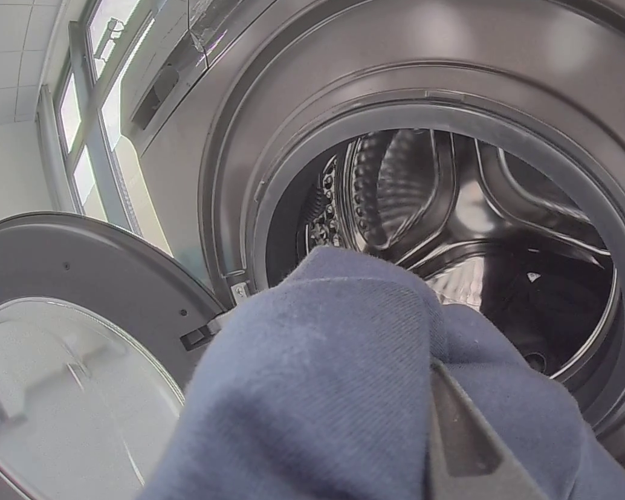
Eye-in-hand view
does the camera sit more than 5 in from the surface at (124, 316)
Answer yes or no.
yes
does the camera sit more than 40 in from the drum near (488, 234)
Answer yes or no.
no
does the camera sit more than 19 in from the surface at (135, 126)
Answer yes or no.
no
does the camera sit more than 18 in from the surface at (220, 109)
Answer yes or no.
no
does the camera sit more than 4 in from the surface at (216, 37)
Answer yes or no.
yes
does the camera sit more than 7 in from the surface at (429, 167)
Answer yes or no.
yes
